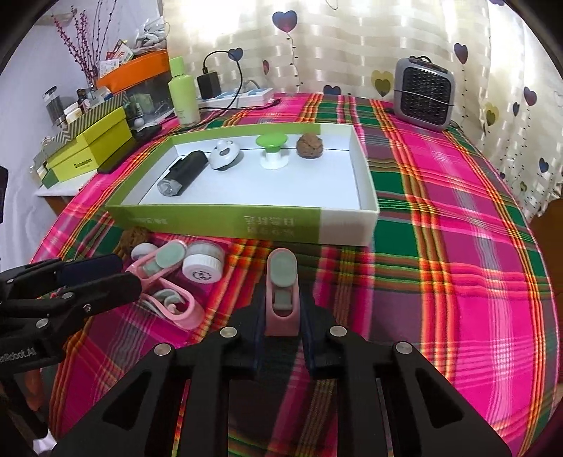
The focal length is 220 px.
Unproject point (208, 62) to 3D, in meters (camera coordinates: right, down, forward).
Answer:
(-0.211, -0.511, 0.460)

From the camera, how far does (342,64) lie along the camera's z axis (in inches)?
15.48

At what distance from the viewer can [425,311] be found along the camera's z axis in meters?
0.112

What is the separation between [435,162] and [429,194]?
3.36 inches

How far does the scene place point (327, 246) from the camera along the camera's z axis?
15.4 centimetres

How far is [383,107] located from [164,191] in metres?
0.455

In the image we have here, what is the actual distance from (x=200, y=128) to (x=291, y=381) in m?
0.406

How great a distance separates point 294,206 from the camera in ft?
0.430

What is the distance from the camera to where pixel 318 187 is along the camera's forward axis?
7.76 inches

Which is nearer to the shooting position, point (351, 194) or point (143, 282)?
point (143, 282)

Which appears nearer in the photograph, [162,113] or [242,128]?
[242,128]

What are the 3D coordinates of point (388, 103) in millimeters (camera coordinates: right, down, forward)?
(259, -317, 398)

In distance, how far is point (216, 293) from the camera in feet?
0.453

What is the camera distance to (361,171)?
6.80 inches

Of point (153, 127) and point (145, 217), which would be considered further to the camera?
point (153, 127)

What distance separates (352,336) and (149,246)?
148 millimetres

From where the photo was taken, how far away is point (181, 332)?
121mm

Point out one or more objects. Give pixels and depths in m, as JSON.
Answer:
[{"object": "white cap", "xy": [141, 250], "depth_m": 0.141}]
